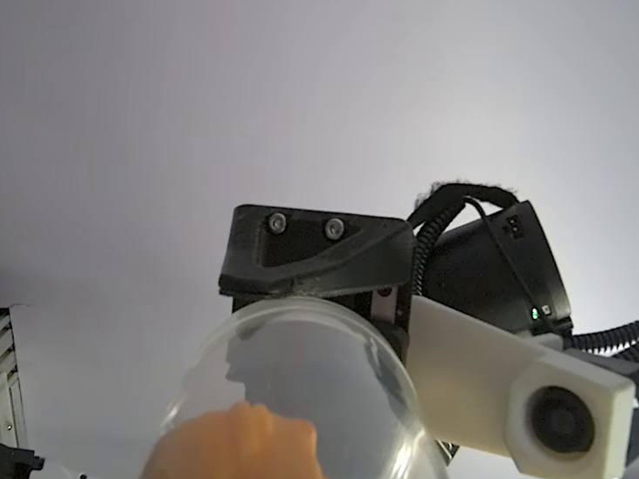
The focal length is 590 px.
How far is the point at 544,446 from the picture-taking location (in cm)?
17.3

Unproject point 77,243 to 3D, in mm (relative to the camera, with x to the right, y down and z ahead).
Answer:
(-311, 5, 728)

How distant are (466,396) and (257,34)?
58.7cm

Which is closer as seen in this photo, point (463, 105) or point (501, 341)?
point (501, 341)

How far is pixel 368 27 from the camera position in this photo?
0.705m

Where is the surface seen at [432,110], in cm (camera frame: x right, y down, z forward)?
(13.3, -14.5, 73.4)

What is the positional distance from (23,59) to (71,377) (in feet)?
1.267

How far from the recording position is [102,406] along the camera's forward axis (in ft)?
2.575

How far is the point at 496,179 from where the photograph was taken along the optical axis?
761 millimetres

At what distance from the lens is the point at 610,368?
0.556 ft

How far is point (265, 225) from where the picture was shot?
0.196m

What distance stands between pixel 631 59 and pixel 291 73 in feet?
1.328

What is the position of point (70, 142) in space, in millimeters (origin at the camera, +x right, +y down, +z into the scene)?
(-305, -109, 698)

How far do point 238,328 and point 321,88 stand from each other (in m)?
0.624

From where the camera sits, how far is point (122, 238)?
0.732 meters

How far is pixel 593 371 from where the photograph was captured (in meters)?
0.167

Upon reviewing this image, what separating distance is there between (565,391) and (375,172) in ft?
1.914

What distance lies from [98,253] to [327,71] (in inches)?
14.05

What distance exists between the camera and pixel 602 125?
758 millimetres
